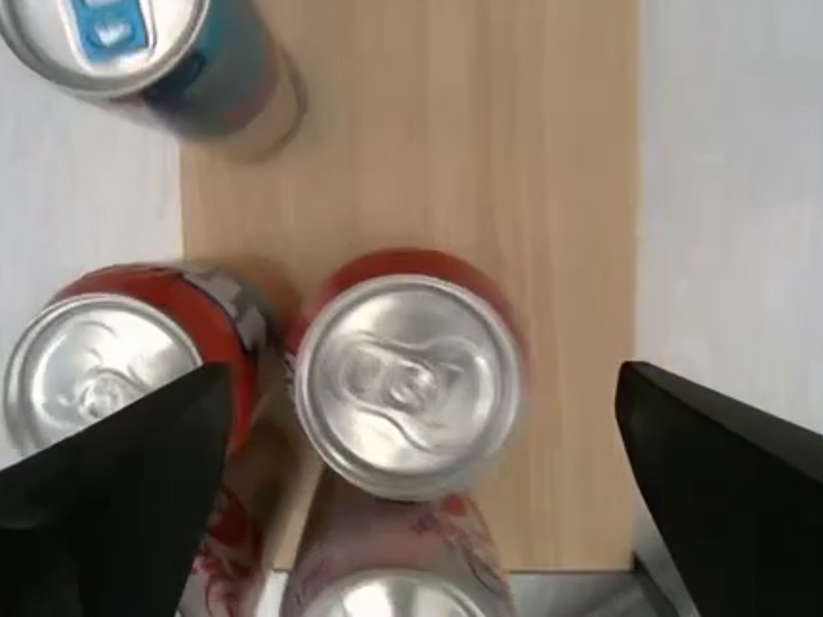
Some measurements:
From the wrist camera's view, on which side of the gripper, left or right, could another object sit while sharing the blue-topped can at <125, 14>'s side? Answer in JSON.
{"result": "left"}

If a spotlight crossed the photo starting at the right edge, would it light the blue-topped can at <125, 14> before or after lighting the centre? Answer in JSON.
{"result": "after"}

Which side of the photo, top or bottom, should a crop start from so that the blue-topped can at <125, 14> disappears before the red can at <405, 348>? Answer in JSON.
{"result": "top"}

